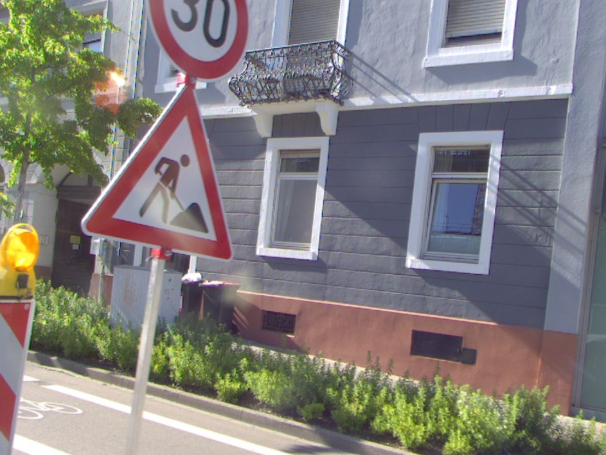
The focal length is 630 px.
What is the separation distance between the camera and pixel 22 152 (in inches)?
457

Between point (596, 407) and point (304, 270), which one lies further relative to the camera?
point (304, 270)

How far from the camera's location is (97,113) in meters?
11.3

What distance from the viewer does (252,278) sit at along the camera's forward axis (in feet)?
43.0

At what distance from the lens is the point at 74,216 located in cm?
1841

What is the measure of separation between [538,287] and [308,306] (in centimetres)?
431

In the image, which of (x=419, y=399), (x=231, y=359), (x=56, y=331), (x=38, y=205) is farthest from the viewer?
(x=38, y=205)

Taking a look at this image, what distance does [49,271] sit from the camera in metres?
17.6

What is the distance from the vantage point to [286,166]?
44.9 feet

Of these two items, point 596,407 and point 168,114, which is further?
point 596,407

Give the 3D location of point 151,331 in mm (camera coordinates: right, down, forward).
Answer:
(-2286, 1523, 9531)

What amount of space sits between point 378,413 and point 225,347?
2.69 metres

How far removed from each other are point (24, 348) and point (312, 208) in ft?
32.0

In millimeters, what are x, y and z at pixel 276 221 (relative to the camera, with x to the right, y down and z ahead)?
(-560, -97, 13332)

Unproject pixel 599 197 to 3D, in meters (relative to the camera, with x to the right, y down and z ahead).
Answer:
(4.65, -0.45, 9.96)

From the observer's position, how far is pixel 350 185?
39.8 ft

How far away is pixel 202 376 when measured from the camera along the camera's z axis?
26.3 ft

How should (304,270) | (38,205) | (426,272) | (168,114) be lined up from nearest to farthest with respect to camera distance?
(168,114)
(426,272)
(304,270)
(38,205)

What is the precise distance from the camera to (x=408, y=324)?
1113cm

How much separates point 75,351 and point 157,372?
5.28 ft

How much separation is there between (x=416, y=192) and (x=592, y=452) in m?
5.77

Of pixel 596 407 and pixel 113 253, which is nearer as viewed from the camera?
pixel 596 407

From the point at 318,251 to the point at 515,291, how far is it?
3.84 metres
